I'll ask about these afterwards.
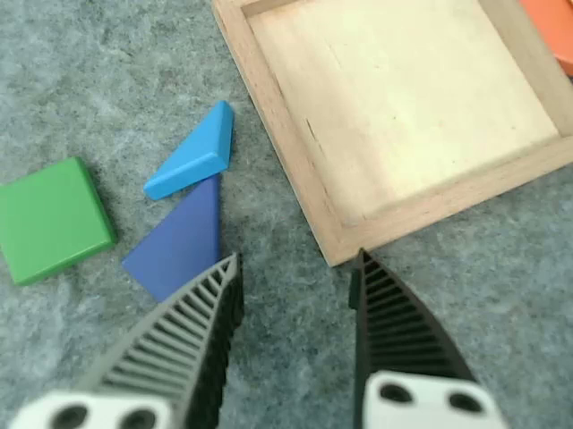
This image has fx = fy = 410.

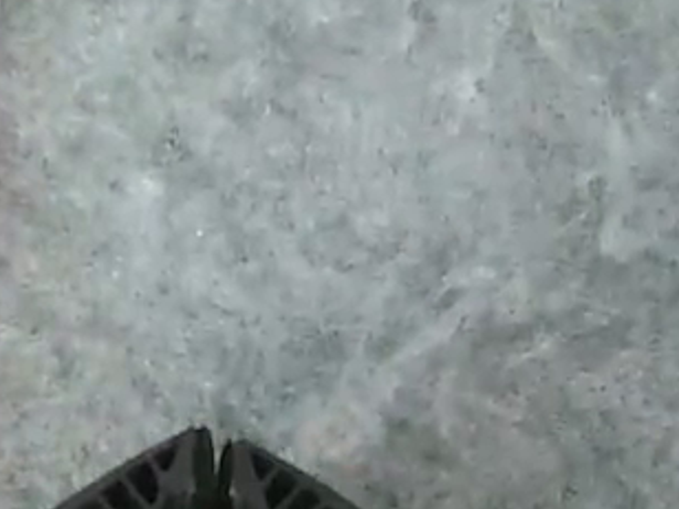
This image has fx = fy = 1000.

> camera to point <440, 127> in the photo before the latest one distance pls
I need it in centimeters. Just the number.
18
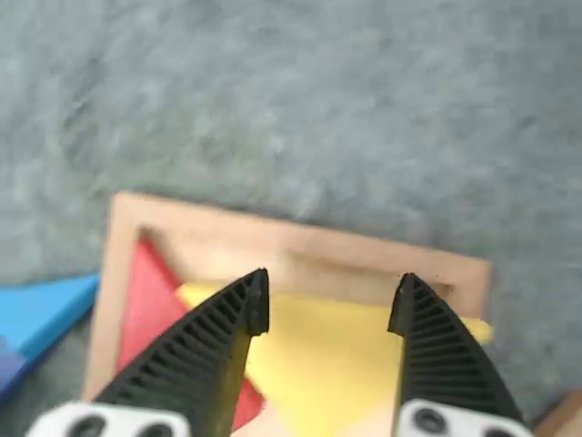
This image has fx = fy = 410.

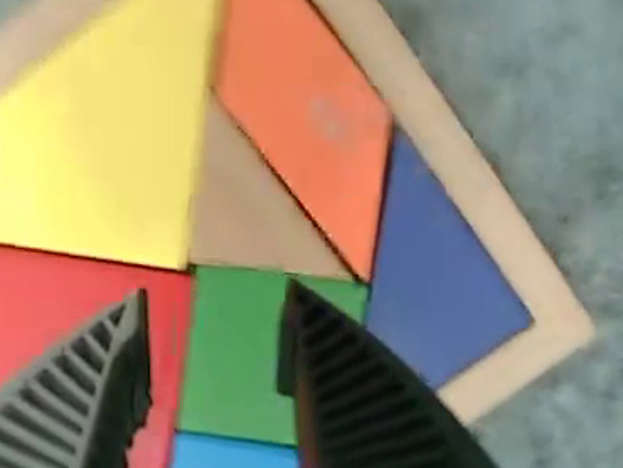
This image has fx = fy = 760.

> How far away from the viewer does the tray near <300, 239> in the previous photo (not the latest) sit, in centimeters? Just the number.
14
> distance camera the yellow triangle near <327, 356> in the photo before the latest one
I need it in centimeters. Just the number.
14
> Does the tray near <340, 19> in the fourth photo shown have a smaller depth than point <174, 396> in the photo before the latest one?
No.
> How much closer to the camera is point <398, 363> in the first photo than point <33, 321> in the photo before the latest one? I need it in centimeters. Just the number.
5
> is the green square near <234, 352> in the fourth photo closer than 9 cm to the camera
No.
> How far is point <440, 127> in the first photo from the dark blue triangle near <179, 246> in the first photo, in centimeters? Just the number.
12
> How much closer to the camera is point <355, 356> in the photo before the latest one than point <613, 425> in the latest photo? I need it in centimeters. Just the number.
4
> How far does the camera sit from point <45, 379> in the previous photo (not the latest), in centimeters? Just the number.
15
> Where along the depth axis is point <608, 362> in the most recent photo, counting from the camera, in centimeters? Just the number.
17
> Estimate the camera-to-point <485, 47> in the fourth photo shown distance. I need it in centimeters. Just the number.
15
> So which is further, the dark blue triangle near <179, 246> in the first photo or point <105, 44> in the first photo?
point <105, 44> in the first photo
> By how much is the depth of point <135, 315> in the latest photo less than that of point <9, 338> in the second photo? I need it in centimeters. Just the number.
4
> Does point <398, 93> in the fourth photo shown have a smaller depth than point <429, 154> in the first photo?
Yes.
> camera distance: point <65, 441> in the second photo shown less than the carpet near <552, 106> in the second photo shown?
Yes.
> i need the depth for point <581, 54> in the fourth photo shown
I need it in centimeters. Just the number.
15
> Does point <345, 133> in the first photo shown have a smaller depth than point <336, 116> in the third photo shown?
No.
